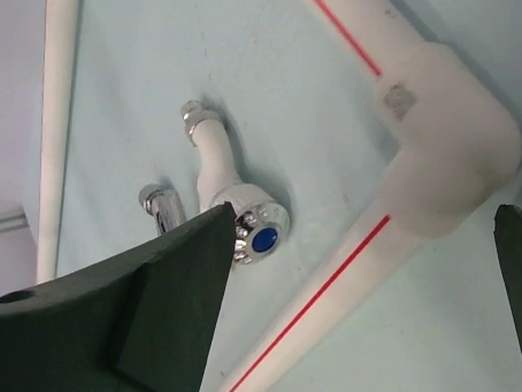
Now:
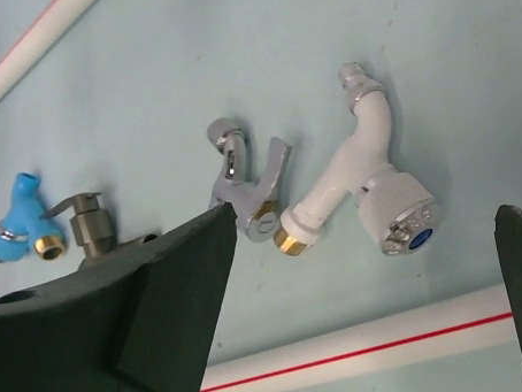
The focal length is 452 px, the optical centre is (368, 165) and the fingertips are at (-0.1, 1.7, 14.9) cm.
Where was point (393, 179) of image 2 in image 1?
[233, 190]
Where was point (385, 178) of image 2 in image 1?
[228, 192]
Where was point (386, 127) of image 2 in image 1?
[225, 149]
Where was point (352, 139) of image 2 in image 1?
[201, 169]
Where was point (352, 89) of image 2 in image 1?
[188, 124]
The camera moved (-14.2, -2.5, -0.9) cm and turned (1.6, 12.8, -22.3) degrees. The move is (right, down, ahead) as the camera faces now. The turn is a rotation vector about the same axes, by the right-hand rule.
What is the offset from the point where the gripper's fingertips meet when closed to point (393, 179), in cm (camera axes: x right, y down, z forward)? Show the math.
Same point in image 1: (233, 190)
Lens distortion: small
With the camera's turn undone = (233, 190) rotated by (-1.6, -12.8, 22.3) degrees = (114, 126)
Parallax in x = 114 - 393 = -279 px
Pixels from centre = 114 - 368 = -254 px
Depth = (focal length * move right - pixels from centre * move ahead) / parallax = (452 * (-14.2) - (-254) * (-0.9)) / (-279) = (-6418.4 - 228.6) / (-279) = -6647 / (-279) = 23.8 cm
Right of the camera = (x - centre x) * depth / focal length = (393 - 368) * 23.8 / 452 = 1.3 cm
Down from the camera = (y - centre y) * depth / focal length = (179 - 165) * 23.8 / 452 = 0.7 cm
Offset = (right, down, depth) - fingertips = (1.3, 0.7, 23.8) - (-0.1, 1.7, 14.9) = (1.4, -1.0, 8.9) cm
Would closing now pinch that exact spot? no
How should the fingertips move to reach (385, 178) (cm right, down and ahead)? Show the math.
Same point in image 1: (228, 192)
Lens distortion: small
With the camera's turn undone = (228, 192) rotated by (-1.6, -12.8, 22.3) degrees = (107, 126)
Parallax in x = 107 - 385 = -278 px
Pixels from centre = 107 - 368 = -261 px
Depth = (focal length * move right - pixels from centre * move ahead) / parallax = (452 * (-14.2) - (-261) * (-0.9)) / (-278) = (-6418.4 - 234.9) / (-278) = -6653.3 / (-278) = 23.9 cm
Right of the camera = (x - centre x) * depth / focal length = (385 - 368) * 23.9 / 452 = 0.9 cm
Down from the camera = (y - centre y) * depth / focal length = (178 - 165) * 23.9 / 452 = 0.7 cm
Offset = (right, down, depth) - fingertips = (0.9, 0.7, 23.9) - (-0.1, 1.7, 14.9) = (1.0, -1.0, 9.0) cm
Would closing now pinch that exact spot? no
